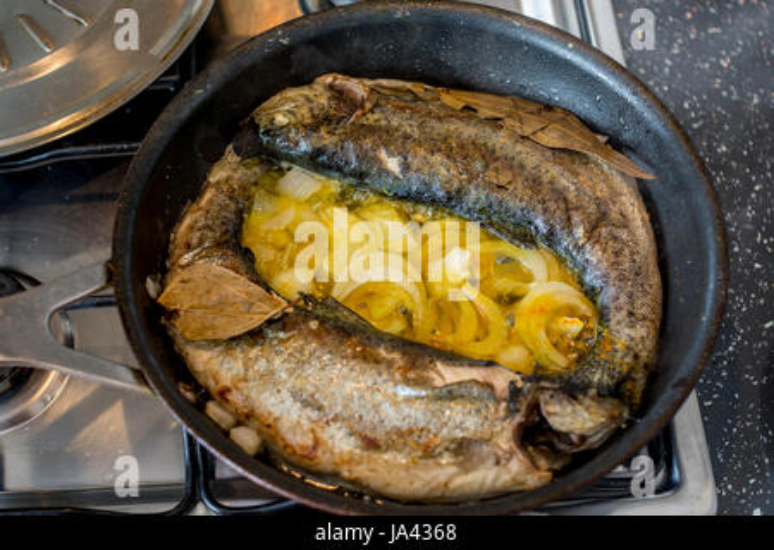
<question>For this image, determine the depth of the sliced onion at pixel (544, 315). Answer in cm.</question>
<answer>~48.2 cm</answer>
<question>How far away does the spot at (668, 212) sit from the point where this was shot? Answer in cm.</question>
<answer>~49.3 cm</answer>
<question>Depth estimate for the spot at (393, 351), please. Answer in cm.</question>
<answer>~45.3 cm</answer>
<question>Q: distance between the sliced onion at pixel (544, 315) and the spot at (668, 212)? Answer in cm.</question>
<answer>~8.0 cm</answer>
<question>depth of the spot at (78, 255)
Answer in cm.</question>
<answer>~53.8 cm</answer>
<question>What distance separates the spot at (217, 105) from the camera? Answer in cm.</question>
<answer>~49.1 cm</answer>
